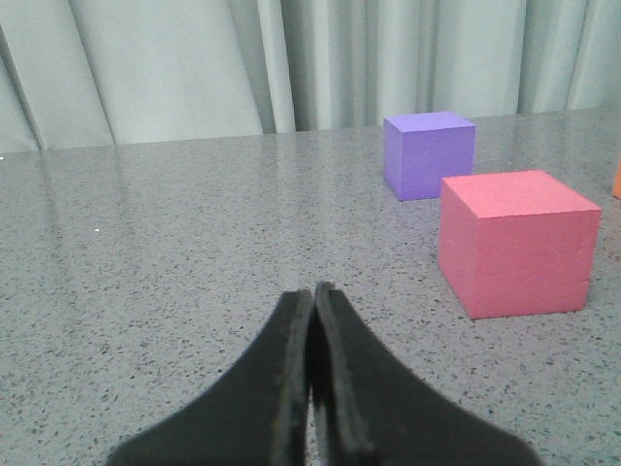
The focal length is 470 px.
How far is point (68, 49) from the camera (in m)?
0.572
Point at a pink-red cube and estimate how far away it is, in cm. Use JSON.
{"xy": [518, 232], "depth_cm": 23.1}
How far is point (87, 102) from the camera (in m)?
0.603
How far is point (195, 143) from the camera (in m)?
0.619
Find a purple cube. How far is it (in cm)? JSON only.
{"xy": [428, 146], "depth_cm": 38.4}
